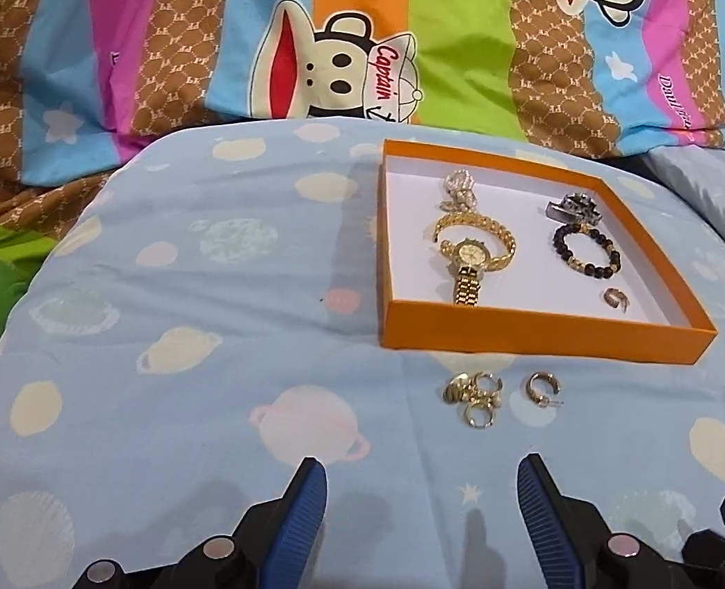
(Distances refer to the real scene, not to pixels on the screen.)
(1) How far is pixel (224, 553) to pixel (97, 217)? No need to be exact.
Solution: They're about 30 cm apart.
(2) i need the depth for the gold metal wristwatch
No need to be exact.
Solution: Maybe 25 cm.
